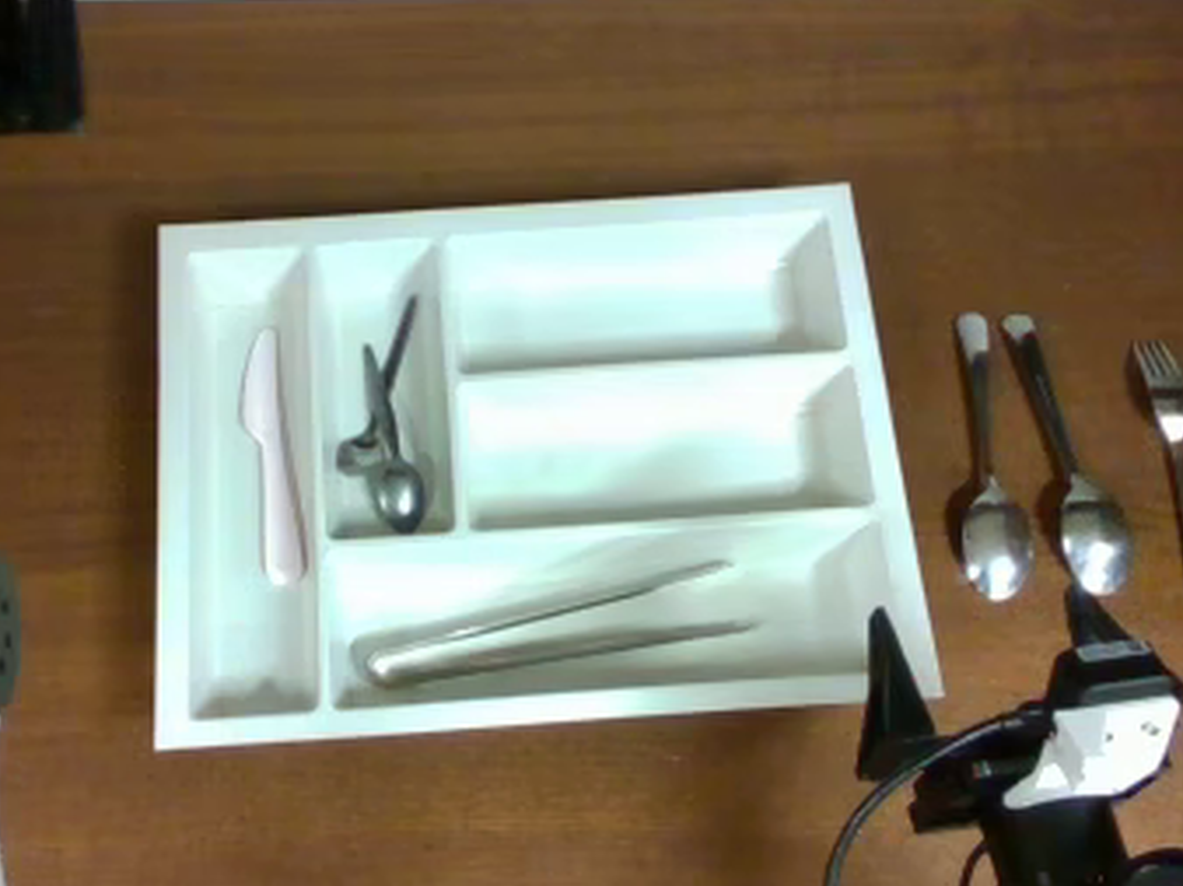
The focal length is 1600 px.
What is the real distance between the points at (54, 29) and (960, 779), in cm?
50.8
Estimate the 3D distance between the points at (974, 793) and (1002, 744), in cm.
2.5
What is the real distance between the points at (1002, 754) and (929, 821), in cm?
5.1
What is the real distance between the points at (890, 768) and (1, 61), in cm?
49.2
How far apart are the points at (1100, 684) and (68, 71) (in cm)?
55.5
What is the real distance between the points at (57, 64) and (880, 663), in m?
0.464
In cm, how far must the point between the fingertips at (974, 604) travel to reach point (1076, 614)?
4.9
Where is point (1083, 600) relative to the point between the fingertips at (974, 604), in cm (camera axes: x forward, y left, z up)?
-1.0, -4.9, 0.3
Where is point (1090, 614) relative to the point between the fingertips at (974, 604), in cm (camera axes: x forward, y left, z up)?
-1.5, -5.0, -0.4
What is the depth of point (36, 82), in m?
0.684
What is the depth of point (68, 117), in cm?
68.6
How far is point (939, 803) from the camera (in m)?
0.710
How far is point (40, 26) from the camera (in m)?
0.684
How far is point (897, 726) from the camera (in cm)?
70.6
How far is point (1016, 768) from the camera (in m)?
0.697
